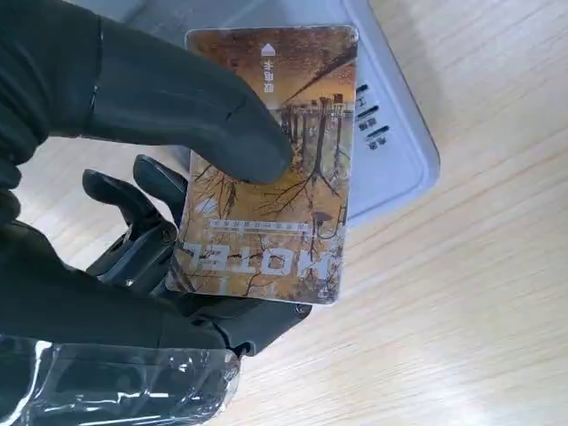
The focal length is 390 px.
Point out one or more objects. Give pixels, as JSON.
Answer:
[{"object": "glossy rectangular card", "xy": [267, 202]}]

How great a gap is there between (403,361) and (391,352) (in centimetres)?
1.1

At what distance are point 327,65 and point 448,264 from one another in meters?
0.114

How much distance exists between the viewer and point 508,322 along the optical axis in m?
0.198

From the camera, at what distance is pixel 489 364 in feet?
0.712

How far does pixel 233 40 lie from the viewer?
0.402 feet

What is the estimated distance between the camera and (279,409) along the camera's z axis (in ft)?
0.884

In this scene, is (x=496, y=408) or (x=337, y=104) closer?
(x=337, y=104)

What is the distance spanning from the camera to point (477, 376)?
22.4 cm

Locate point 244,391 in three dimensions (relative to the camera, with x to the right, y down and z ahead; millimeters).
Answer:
(-27, 123, 261)

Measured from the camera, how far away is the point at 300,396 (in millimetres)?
256

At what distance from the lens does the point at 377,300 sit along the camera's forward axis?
0.199m

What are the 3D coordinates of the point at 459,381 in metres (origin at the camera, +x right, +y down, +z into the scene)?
(0.105, 0.101, 0.228)

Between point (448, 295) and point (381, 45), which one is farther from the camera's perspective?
point (448, 295)

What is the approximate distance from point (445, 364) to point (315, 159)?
16.8 cm

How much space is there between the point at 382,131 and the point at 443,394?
18.8cm

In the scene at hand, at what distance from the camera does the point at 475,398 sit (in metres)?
0.236

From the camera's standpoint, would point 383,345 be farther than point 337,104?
Yes
